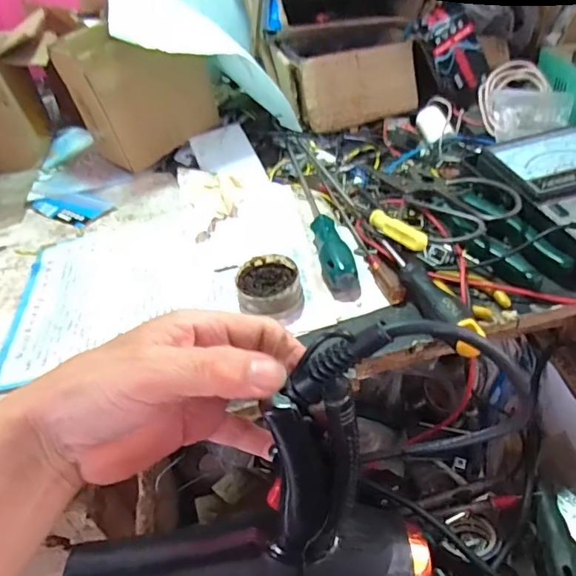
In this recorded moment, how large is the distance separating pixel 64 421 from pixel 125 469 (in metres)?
0.05

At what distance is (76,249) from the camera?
533mm

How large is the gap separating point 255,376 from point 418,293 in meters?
0.21

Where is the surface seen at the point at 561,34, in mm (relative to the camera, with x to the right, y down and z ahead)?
(343, -318, 629)

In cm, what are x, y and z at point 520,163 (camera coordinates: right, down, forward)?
(21.5, -11.5, 46.4)

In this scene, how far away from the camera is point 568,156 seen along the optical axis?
469 mm

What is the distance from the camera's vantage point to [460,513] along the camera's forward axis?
1.404 ft

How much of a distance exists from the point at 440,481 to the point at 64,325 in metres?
0.38

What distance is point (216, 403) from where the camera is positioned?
29.9 centimetres

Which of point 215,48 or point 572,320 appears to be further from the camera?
point 215,48

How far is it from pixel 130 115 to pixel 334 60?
246 millimetres

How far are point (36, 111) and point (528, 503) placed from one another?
2.417 ft

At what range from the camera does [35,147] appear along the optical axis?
27.12 inches

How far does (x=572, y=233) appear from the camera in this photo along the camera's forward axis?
15.70 inches

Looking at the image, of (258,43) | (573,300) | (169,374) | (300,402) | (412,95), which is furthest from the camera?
(258,43)

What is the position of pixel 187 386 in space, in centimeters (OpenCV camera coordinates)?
(-4.4, 4.3, 22.0)

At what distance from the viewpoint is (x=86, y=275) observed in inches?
19.59

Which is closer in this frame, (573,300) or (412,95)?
(573,300)

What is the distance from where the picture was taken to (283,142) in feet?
2.10

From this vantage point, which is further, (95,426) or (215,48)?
(215,48)

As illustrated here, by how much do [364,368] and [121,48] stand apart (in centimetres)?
42.5

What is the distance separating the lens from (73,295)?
47.7 cm

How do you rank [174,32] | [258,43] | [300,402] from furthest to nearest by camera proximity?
[258,43] → [174,32] → [300,402]
